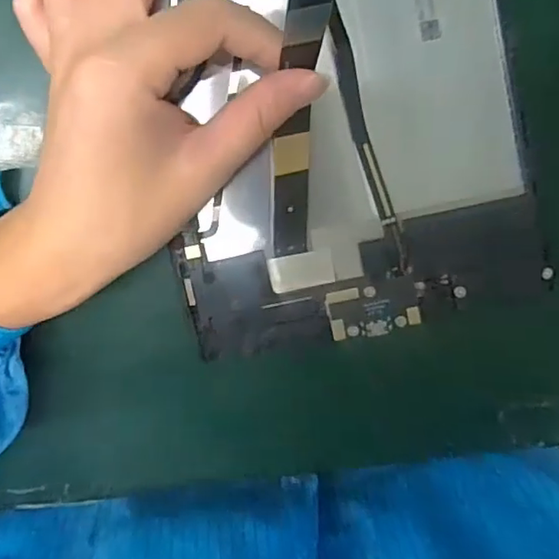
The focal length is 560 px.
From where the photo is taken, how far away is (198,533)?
0.905 feet

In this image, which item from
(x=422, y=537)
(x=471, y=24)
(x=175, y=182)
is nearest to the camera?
(x=175, y=182)

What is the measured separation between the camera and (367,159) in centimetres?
22.7

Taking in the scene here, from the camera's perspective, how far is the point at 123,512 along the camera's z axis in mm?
296

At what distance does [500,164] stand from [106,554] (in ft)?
0.791

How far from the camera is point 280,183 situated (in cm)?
22.5

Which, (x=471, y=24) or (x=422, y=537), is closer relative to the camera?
(x=471, y=24)

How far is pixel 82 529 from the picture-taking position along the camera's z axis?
0.293 metres

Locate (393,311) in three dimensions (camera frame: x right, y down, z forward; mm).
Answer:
(46, 10, 244)

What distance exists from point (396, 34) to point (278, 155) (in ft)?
0.221

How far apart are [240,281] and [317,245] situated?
36mm

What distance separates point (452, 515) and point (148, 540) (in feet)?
0.455

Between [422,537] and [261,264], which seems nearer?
[261,264]

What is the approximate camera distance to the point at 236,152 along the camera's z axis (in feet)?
0.640

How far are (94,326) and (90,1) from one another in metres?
0.165

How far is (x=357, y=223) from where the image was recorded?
0.233m

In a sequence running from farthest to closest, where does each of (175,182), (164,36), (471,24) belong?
(471,24) → (175,182) → (164,36)

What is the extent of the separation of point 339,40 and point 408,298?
0.358 feet

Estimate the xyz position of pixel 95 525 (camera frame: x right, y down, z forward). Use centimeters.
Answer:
(-9.3, 11.7, 29.3)

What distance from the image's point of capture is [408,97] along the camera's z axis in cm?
22.3

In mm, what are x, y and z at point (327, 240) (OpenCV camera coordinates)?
(19, -19, 236)

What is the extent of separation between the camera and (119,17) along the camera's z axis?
170 millimetres
